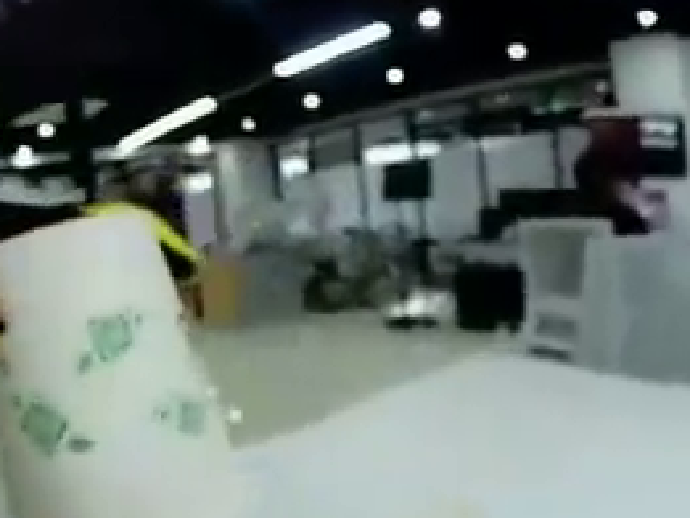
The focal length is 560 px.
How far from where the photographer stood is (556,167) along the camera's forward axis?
5382mm

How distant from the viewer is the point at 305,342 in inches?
193.08

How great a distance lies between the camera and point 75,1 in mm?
561

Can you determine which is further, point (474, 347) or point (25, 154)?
point (25, 154)

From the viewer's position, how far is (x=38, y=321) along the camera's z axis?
4.27 inches

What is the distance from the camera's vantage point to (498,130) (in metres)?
5.610

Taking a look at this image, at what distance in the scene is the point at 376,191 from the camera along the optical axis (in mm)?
5915

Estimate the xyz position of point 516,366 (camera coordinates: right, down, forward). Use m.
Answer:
(0.373, 0.213, 1.144)

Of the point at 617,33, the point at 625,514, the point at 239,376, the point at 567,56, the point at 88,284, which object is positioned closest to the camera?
the point at 88,284

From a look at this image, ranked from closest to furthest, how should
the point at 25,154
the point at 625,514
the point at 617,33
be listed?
the point at 625,514, the point at 617,33, the point at 25,154

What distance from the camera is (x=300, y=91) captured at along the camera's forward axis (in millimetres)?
5957

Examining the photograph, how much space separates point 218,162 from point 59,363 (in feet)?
19.479

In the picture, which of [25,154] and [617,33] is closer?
[617,33]

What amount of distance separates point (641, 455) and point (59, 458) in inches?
30.38

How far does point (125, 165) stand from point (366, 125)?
104.46 inches

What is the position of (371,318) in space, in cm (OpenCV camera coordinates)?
(27.5, 59.2, 568.3)

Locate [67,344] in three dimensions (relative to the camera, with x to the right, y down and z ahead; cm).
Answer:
(-6.0, 1.8, 11.0)

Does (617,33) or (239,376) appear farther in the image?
(617,33)

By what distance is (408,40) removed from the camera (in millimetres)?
5699

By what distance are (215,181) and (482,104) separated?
2964 millimetres

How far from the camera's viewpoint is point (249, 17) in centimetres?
420.6

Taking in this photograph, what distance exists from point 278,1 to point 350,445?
3962 millimetres

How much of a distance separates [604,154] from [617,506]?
8.258ft
